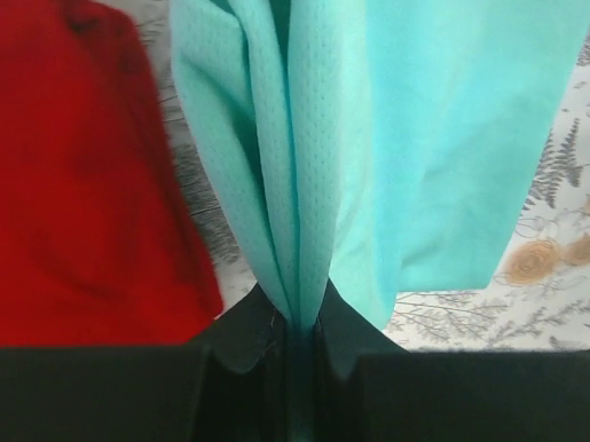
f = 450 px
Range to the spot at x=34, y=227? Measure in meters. 0.211 meters
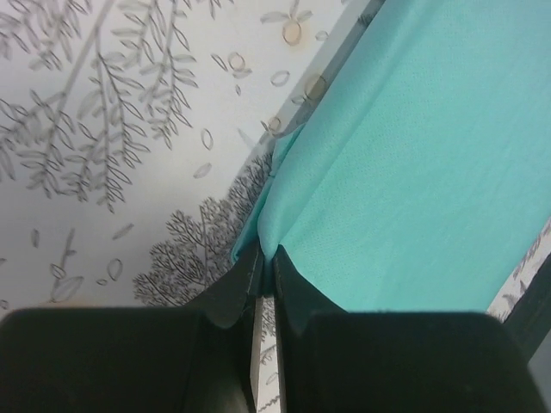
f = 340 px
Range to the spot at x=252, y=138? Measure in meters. 0.136 meters
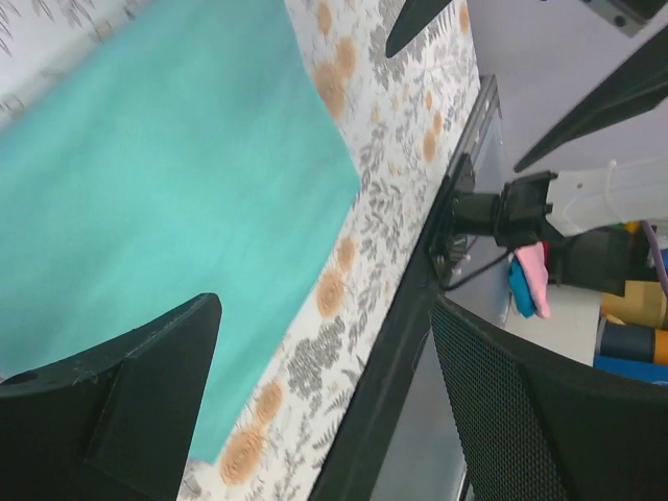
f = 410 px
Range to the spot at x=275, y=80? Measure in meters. 0.255 meters
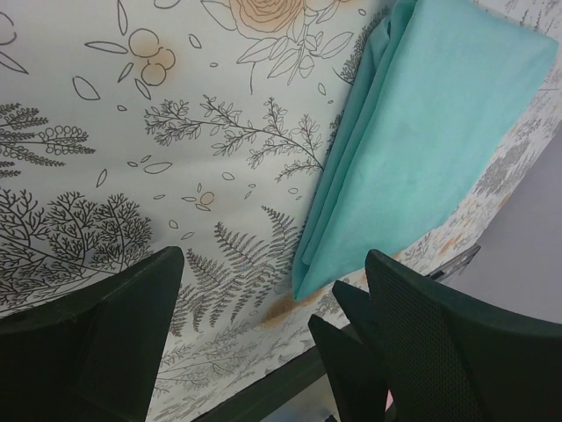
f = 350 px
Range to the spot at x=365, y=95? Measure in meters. 0.179 meters
